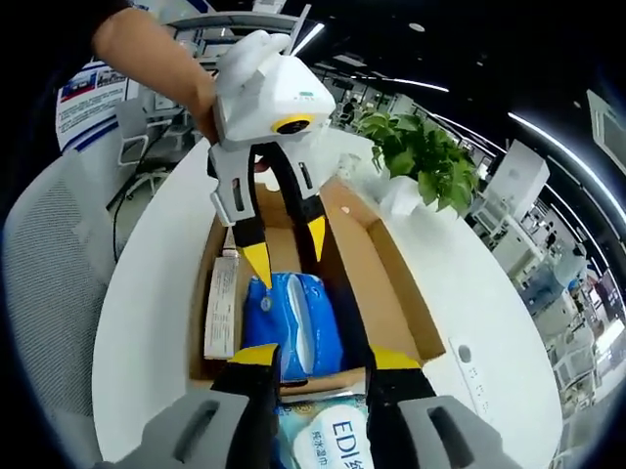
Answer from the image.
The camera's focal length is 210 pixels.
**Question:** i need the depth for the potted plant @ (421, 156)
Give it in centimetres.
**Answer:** ~43.8 cm

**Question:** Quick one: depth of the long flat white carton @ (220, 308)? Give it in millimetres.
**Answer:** ~176 mm

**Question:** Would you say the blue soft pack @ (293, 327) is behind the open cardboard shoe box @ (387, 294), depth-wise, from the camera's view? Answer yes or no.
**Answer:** no

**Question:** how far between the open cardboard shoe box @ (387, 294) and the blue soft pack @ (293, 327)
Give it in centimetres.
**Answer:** ~18.0 cm

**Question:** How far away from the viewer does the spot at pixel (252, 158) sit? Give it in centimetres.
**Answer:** ~14.9 cm

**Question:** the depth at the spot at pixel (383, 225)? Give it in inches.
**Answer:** ~16.2 in

